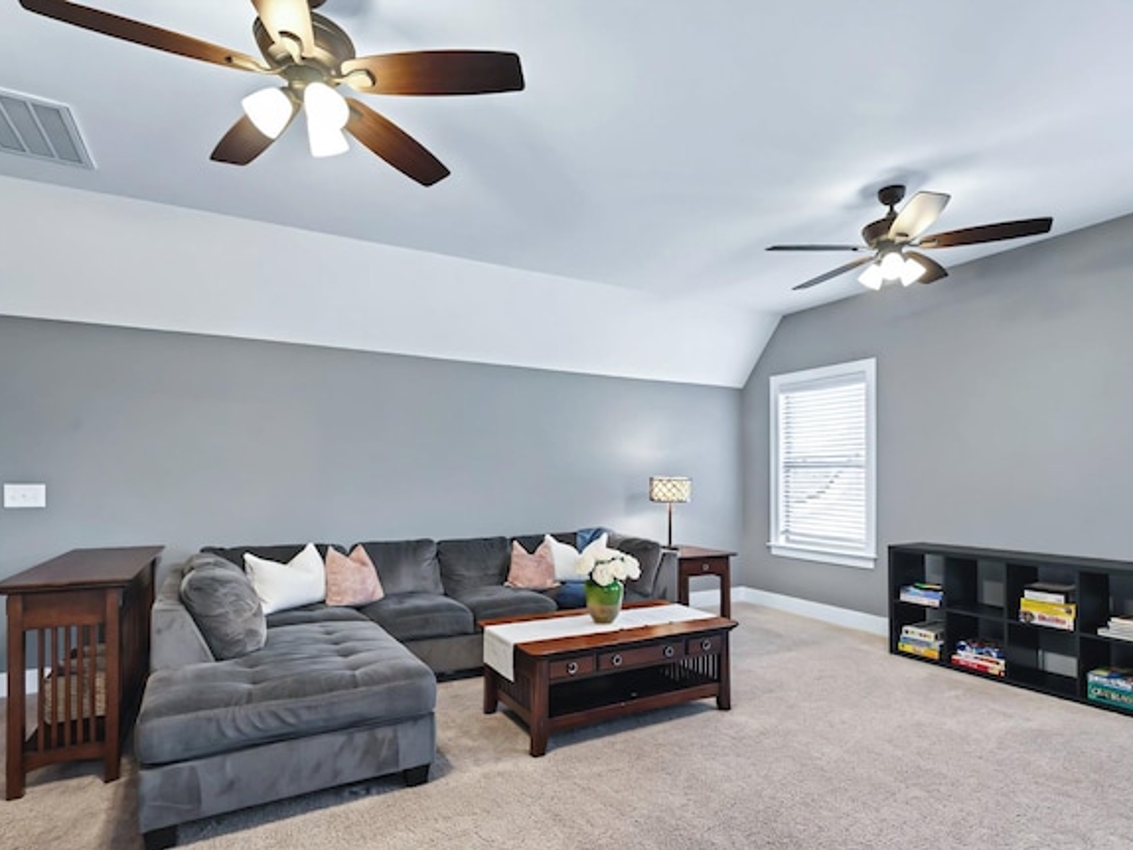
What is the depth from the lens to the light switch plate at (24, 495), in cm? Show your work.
Edge pixels: (2, 495), (46, 495)
True size parallel to the image plane ≈ 25.4 cm
Size in pixels = 46 − 2 = 44 px
Focal length ≈ 660 px
Distance = focal length × true size / size in pixels = 660 × 25.4 / 44 = 381.0 cm
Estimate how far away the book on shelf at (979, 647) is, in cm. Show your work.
Edge pixels: (955, 646), (1001, 650)
True size parallel to the image plane ≈ 30.0 cm
Size in pixels = √((1001 − 955)² + (650 − 646)²) = 46 px
Distance = focal length × true size / size in pixels = 660 × 30.0 / 46 = 430.4 cm
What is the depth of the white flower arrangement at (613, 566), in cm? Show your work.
Edge pixels: (578, 568), (641, 570)
True size parallel to the image plane ≈ 33.4 cm
Size in pixels = √((641 − 578)² + (570 − 568)²) = 63 px
Distance = focal length × true size / size in pixels = 660 × 33.4 / 63 = 349.9 cm
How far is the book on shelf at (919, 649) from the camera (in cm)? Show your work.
Edge pixels: (896, 646), (941, 652)
True size parallel to the image plane ≈ 30.8 cm
Size in pixels = √((941 − 896)² + (652 − 646)²) = 45 px
Distance = focal length × true size / size in pixels = 660 × 30.8 / 45 = 451.7 cm
